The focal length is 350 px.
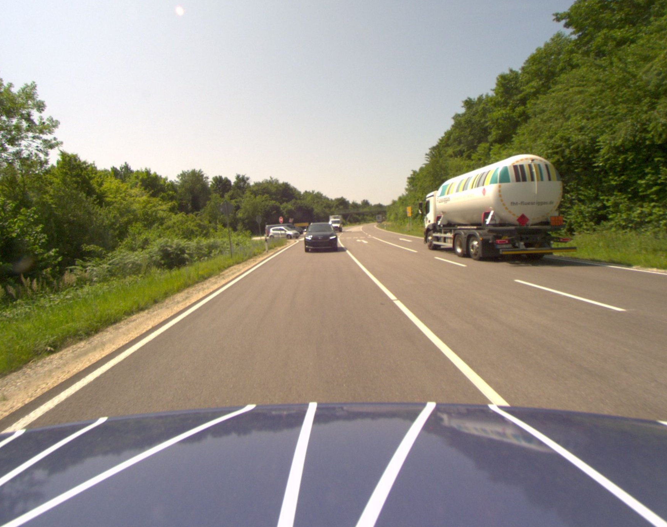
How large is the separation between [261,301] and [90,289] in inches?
293

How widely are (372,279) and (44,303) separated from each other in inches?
344

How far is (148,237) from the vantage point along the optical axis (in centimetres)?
1793

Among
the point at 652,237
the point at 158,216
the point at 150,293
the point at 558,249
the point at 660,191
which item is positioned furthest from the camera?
the point at 158,216

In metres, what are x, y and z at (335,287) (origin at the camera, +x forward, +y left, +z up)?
(9.36, -0.01, -0.60)

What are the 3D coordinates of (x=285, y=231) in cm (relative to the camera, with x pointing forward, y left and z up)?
(4137, 587, 398)

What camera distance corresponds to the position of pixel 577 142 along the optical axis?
17.6m

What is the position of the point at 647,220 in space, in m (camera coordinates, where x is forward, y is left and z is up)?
(16.60, -14.16, 2.04)

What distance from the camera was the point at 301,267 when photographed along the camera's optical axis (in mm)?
13811

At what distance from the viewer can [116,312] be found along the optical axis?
22.0 feet

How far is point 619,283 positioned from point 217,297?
9777mm

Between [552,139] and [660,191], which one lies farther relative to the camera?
[552,139]

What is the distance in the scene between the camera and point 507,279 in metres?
10.1

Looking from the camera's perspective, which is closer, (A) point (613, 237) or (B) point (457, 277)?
(B) point (457, 277)

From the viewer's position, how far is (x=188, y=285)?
10.2m

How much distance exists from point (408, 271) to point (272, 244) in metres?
15.1

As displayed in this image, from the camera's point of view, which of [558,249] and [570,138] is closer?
[558,249]

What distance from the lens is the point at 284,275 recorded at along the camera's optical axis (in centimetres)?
1171

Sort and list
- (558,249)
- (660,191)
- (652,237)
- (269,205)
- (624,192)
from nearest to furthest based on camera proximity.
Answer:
(558,249) → (652,237) → (660,191) → (624,192) → (269,205)

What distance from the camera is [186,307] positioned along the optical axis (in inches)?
311

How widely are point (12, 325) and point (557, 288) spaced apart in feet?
39.4

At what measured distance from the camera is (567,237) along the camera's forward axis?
1051cm

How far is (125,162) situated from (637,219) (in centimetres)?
7104
